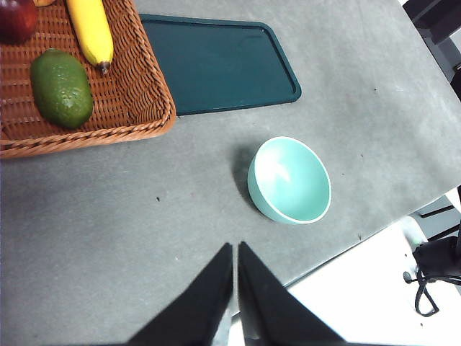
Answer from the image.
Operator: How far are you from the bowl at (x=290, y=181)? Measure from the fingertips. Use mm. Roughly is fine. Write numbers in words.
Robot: Three hundred sixty-nine millimetres
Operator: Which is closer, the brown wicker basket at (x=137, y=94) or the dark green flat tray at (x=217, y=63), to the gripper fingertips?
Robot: The brown wicker basket
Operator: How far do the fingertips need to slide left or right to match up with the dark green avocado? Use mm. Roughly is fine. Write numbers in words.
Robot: Left: one hundred sixty-eight millimetres
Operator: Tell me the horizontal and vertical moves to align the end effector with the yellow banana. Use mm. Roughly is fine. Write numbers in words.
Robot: Left: one hundred sixty-two millimetres / up: ninety-two millimetres
